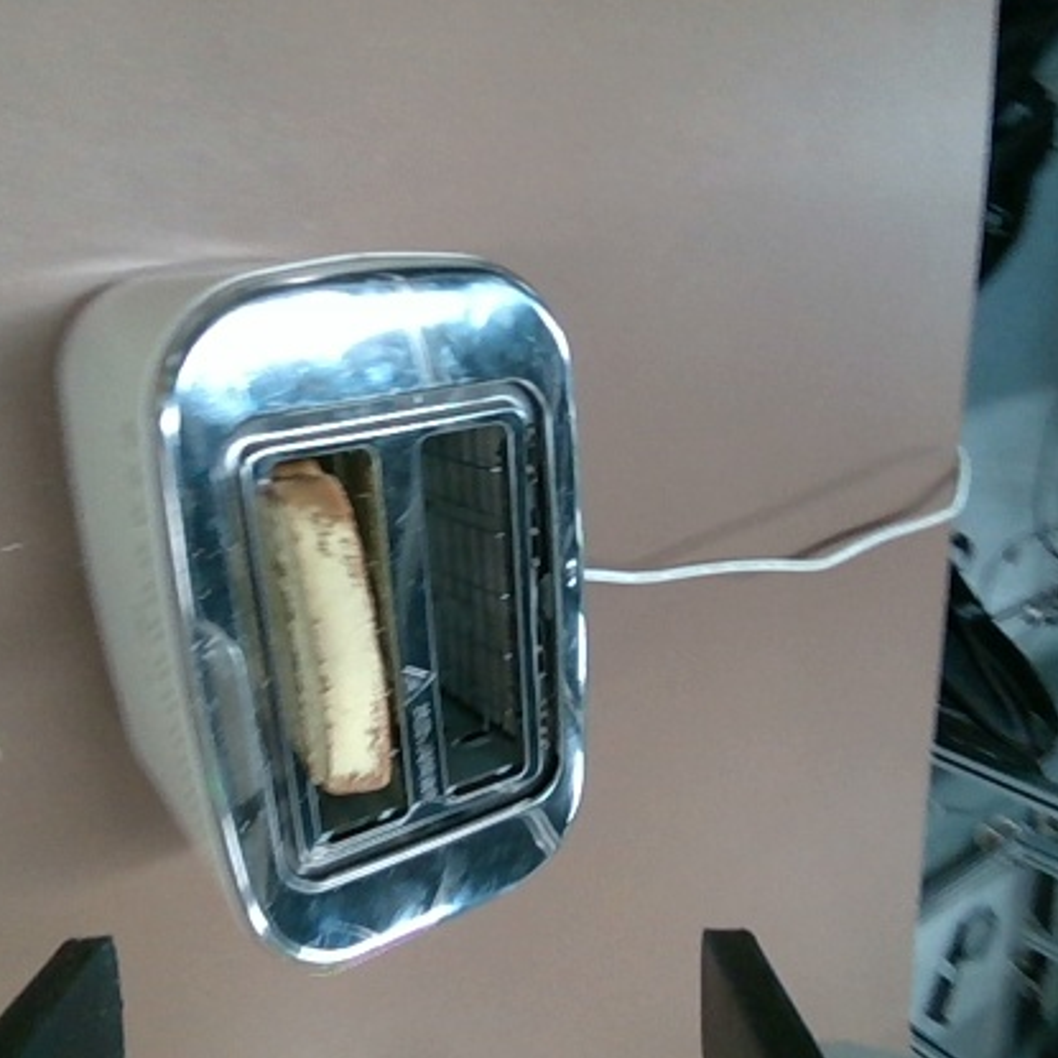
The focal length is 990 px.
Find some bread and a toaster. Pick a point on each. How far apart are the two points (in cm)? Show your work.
Bread: at (314, 549), depth ≈ 30.2 cm
Toaster: at (396, 378), depth ≈ 31.1 cm
Difference across the image ≈ 5.9 cm
Depth difference = 31.1 - 30.2 = 0.9 cm
Straight-line distance = √(difference across the image² + depth difference²) = √(5.9² + 0.9²) = 6.0 cm
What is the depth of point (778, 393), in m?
0.66
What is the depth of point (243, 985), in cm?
55.3
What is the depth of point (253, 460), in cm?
29.5
